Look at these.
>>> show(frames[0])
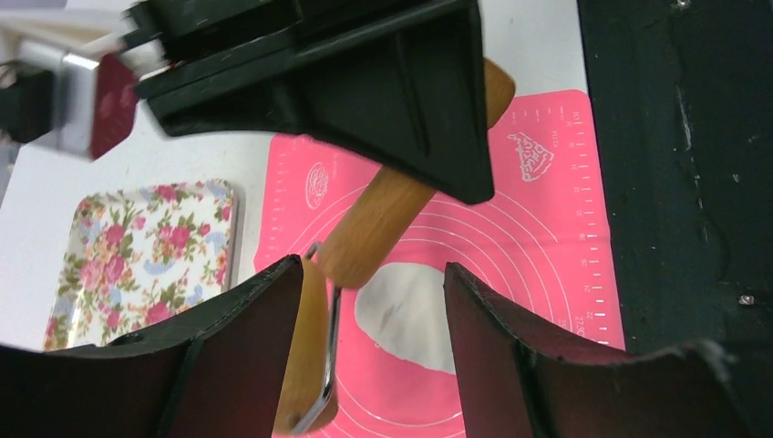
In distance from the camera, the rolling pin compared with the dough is closer.
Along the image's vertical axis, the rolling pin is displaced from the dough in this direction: up.
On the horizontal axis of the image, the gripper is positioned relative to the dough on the left.
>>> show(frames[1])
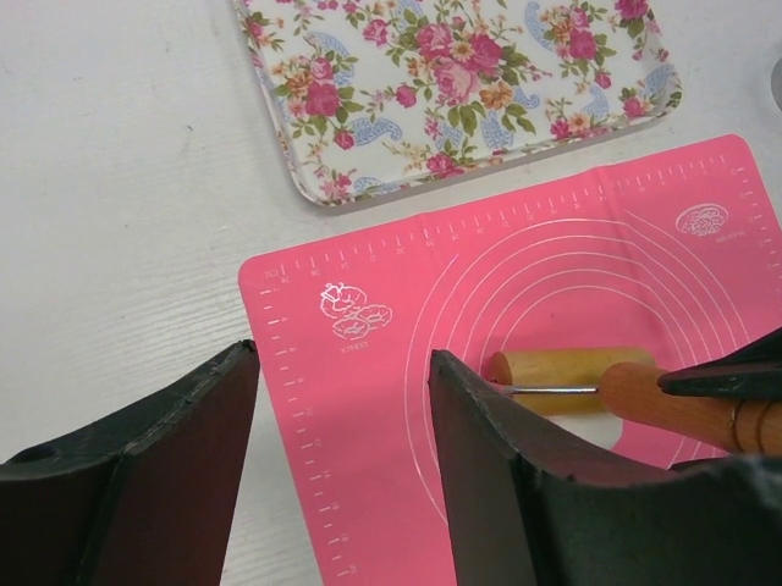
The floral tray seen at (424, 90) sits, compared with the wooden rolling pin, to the left in the photo.
